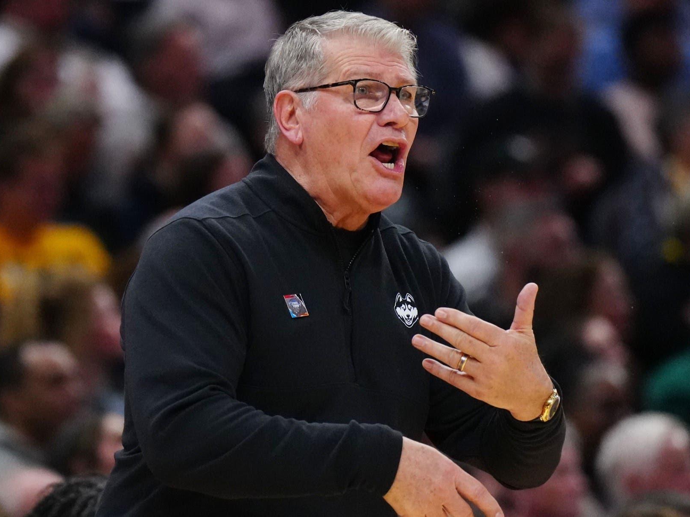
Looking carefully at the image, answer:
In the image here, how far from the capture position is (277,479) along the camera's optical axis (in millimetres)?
4692

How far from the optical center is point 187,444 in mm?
4681

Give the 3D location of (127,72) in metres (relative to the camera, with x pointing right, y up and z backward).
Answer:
(-1.20, 1.03, -15.30)

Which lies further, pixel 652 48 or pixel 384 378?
pixel 652 48

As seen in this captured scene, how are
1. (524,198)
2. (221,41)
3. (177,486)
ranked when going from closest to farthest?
(177,486), (524,198), (221,41)

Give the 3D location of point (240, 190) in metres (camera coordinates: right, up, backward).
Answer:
(-0.21, 0.14, -5.50)

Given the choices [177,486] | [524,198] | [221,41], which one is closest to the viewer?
[177,486]

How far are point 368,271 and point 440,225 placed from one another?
1.96 m

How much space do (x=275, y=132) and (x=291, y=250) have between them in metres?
0.44

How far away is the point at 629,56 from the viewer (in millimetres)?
17021

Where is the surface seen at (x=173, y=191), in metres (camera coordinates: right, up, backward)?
(-0.82, 0.32, -13.20)

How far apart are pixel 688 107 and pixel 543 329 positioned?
504 cm

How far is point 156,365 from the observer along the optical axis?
4.81 m

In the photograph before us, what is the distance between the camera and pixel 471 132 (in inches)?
500

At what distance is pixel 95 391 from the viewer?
1148cm

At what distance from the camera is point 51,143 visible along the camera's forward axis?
12774 millimetres

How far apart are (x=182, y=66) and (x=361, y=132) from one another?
9323mm

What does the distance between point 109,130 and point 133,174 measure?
1.43ft

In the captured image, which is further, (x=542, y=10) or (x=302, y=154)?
(x=542, y=10)

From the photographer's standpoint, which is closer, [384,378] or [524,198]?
[384,378]

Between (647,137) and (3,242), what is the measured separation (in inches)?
196

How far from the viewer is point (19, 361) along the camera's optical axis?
35.0 feet

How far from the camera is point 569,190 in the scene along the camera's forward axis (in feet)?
47.3
